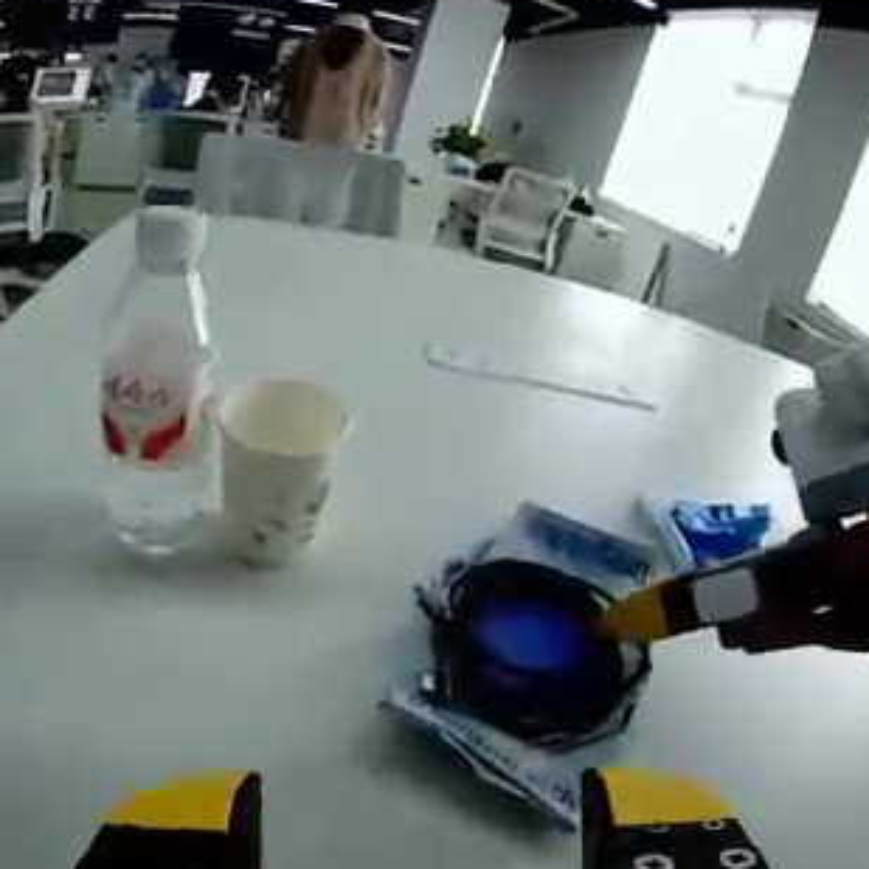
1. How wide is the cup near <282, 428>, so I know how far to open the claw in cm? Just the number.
5.2
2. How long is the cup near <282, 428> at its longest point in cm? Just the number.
9.7
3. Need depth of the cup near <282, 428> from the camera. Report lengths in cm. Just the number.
30.5
